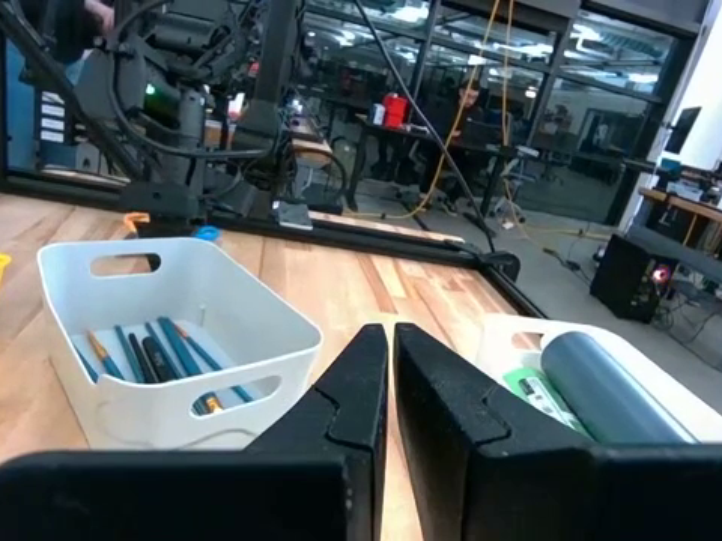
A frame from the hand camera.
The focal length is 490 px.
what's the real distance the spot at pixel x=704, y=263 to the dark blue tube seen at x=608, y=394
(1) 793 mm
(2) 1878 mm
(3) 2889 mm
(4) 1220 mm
3
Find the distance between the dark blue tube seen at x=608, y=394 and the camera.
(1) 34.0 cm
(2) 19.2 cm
1
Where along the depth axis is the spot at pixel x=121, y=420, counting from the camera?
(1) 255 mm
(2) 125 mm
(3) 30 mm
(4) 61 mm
1
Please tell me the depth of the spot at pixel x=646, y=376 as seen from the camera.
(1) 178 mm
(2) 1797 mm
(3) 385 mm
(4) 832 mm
3
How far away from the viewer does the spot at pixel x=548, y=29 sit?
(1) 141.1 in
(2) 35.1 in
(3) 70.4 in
1
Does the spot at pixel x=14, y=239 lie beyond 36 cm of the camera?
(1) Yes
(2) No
1
